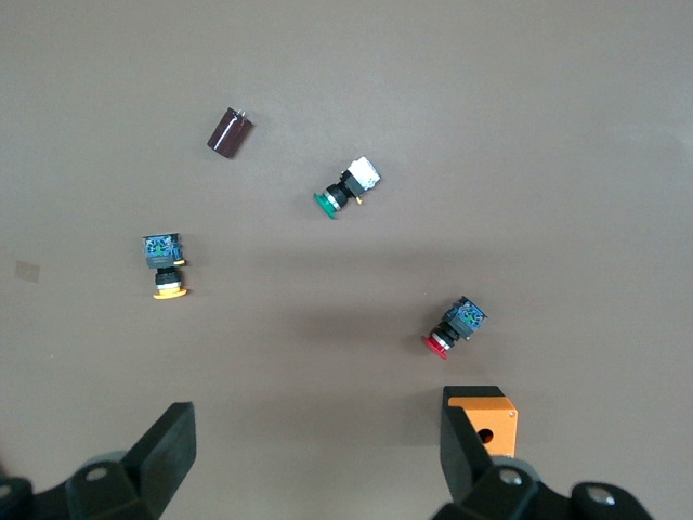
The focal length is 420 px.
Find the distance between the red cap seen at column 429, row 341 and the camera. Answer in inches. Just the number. 21.0
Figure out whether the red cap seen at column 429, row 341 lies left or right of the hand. right
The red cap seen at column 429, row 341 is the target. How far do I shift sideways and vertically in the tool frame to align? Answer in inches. 4.6 right and 3.3 down
